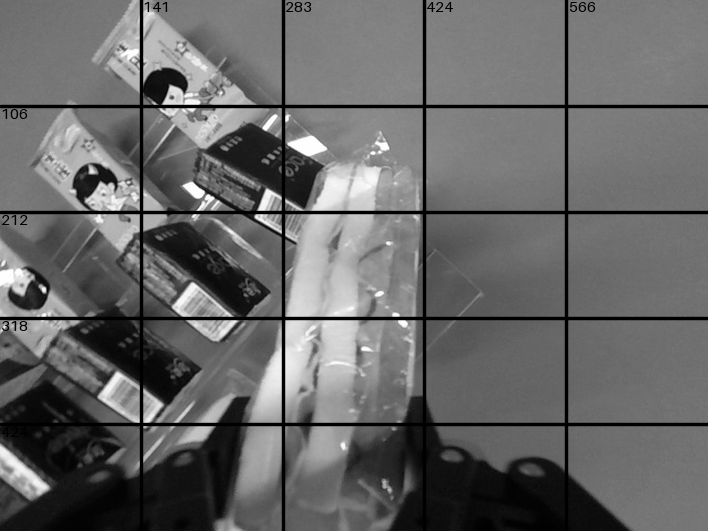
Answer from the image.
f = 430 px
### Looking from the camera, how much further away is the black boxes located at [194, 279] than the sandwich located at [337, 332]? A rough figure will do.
about 8 centimeters

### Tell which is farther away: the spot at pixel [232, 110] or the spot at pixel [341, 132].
the spot at pixel [341, 132]

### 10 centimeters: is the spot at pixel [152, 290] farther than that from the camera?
yes

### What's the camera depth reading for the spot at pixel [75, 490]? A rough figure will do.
about 9 centimeters

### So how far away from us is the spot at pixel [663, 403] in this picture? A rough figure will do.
about 37 centimeters

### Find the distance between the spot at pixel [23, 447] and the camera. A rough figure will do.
about 25 centimeters

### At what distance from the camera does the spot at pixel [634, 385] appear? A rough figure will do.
about 37 centimeters

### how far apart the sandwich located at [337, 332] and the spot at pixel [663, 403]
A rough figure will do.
about 37 centimeters

